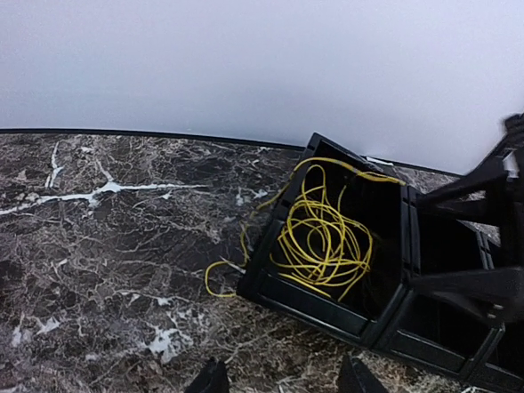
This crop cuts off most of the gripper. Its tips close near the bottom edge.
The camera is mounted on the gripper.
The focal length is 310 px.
end effector tip to the black bin at pixel (382, 206) distance (m): 0.275
